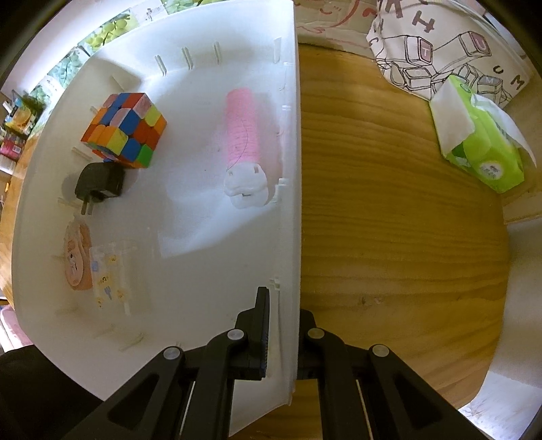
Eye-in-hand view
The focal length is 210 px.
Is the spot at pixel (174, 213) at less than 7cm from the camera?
no
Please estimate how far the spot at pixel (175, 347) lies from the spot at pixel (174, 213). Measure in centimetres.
roughly 10.2cm
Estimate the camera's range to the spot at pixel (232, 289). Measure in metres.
roughly 0.137m
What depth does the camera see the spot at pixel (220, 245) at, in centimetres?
roughly 13.9cm
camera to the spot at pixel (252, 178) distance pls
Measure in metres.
roughly 0.132m
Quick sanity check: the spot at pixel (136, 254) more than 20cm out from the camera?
no
